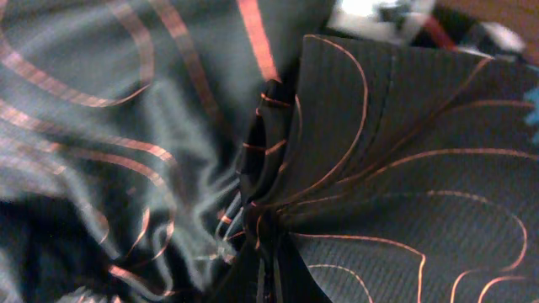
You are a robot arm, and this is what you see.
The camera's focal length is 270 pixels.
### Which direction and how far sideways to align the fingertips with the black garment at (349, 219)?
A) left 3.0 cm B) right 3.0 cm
B) right 3.0 cm

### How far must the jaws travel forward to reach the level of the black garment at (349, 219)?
0.7 cm

